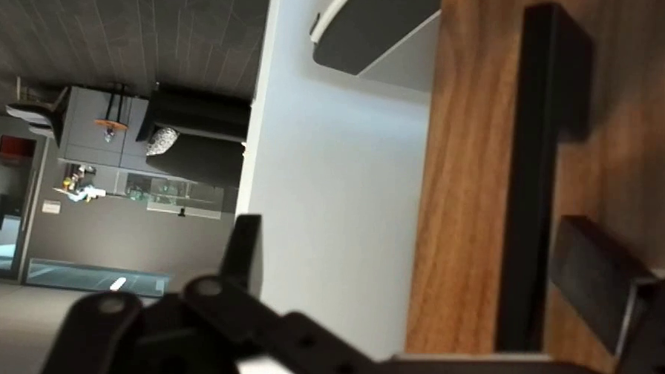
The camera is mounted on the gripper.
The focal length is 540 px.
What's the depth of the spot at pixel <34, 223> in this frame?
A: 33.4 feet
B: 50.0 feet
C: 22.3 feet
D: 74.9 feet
C
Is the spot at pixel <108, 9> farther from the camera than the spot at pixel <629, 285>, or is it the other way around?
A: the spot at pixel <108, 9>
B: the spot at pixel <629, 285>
A
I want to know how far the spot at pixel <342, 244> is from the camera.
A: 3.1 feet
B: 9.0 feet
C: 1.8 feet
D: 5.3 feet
A
